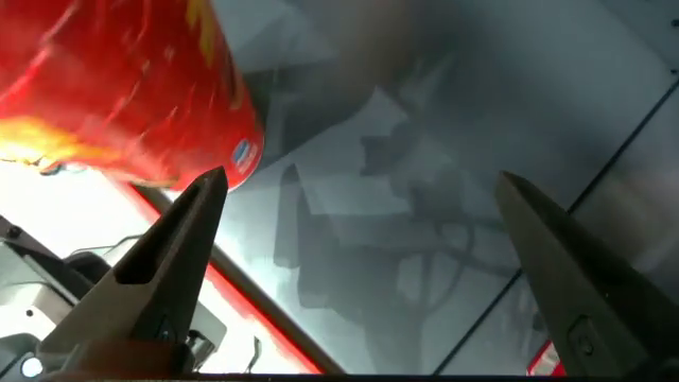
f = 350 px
Operator: What's farther from the viewpoint: the spot at 181,281 or the spot at 545,181?
1: the spot at 545,181
2: the spot at 181,281
Robot: 1
Operator: The spot at 455,280 is further than the spot at 589,364 by how much?
1: 24.7 inches
2: 2.8 inches
3: 5.8 inches
4: 12.0 inches
Robot: 3
Operator: Could you estimate how far the spot at 573,183 is from the camera?
1: 2.9 inches
2: 9.6 inches
3: 5.3 inches
Robot: 2
